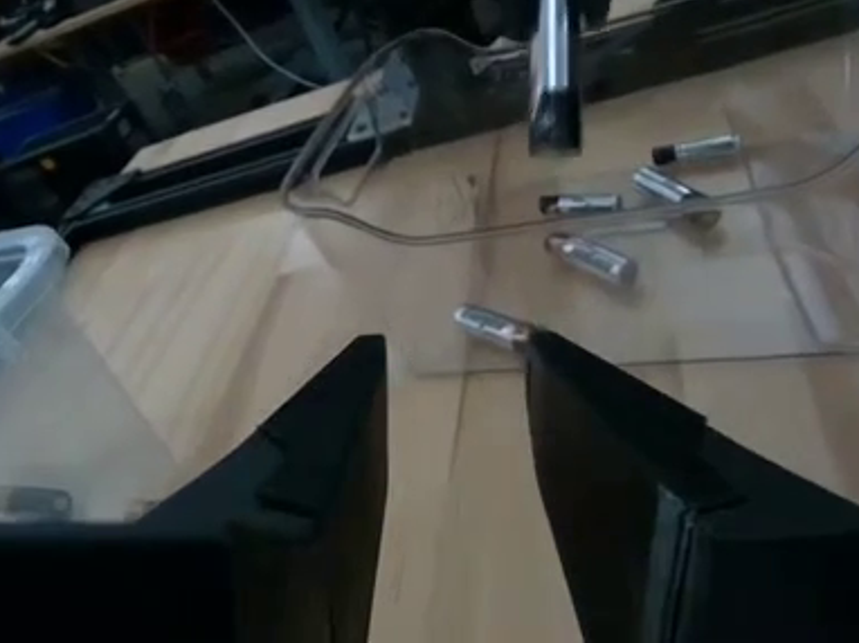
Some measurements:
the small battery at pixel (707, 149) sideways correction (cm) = right 16.2
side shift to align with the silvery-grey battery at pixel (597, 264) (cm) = right 9.5
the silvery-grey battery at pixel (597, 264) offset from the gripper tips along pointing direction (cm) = 23.6
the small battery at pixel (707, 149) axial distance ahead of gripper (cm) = 28.3
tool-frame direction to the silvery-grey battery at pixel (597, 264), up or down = down
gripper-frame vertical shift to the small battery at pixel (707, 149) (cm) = down 2.8
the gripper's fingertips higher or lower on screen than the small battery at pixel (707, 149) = lower
